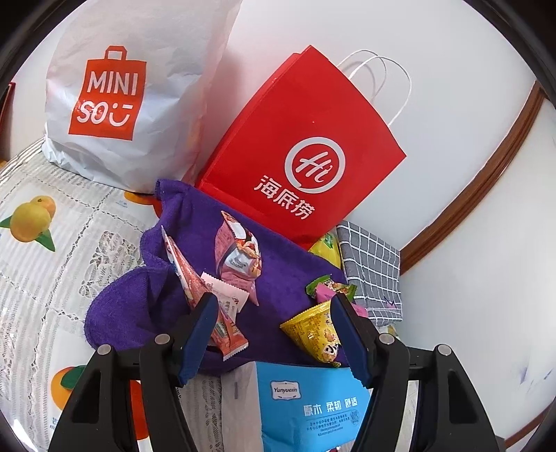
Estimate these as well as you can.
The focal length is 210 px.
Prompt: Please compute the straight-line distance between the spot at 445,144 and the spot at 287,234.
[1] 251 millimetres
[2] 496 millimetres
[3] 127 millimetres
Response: [2] 496 millimetres

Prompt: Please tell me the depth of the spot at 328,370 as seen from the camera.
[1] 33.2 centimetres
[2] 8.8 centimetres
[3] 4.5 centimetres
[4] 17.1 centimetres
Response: [4] 17.1 centimetres

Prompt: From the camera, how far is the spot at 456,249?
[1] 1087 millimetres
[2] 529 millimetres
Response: [2] 529 millimetres

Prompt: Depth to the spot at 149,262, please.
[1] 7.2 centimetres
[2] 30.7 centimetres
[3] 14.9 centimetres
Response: [3] 14.9 centimetres

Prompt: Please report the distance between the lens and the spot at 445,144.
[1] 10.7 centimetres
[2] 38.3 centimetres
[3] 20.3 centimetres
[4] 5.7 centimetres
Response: [2] 38.3 centimetres

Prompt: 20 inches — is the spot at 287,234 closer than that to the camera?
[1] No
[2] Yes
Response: [2] Yes

